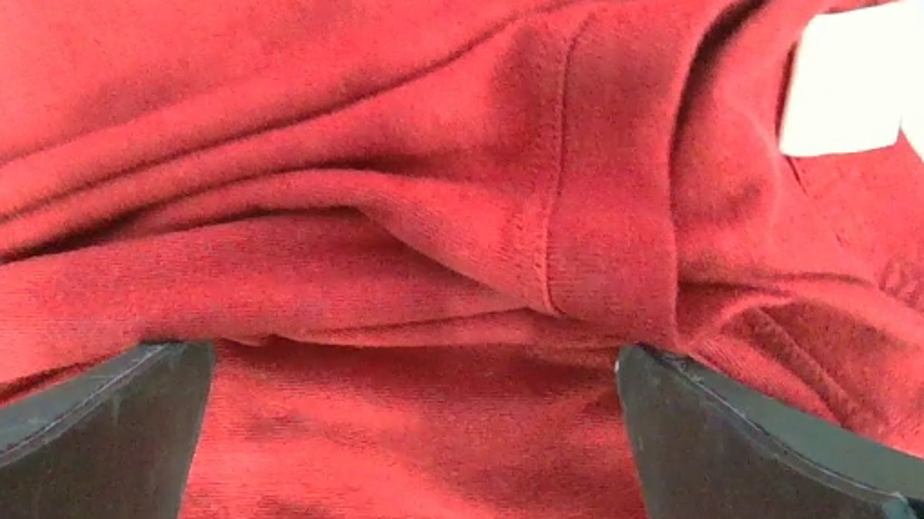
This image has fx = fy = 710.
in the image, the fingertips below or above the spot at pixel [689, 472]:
above
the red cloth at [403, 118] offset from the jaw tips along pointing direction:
2.5 cm
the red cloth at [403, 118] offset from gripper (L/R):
left 0.1 cm
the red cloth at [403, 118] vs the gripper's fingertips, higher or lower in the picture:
higher
